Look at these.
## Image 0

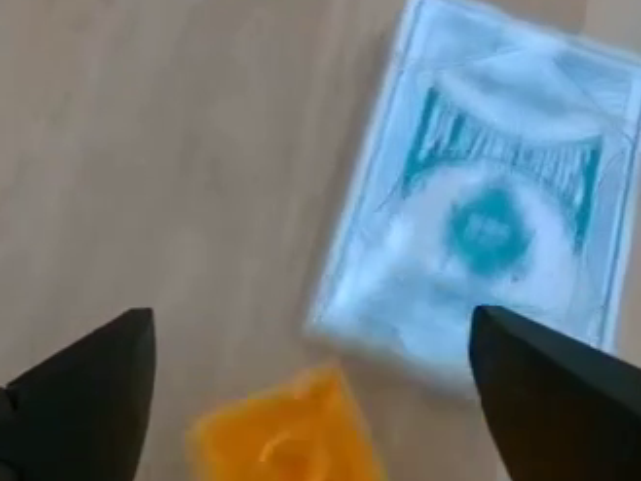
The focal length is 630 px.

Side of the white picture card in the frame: right.
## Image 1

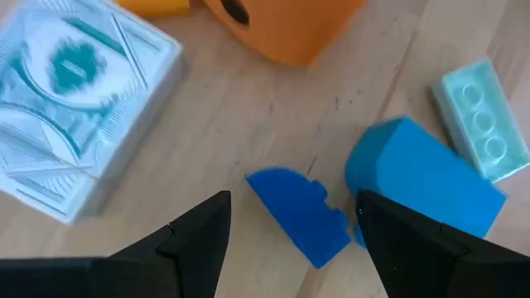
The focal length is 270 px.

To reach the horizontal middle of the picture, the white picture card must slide right.
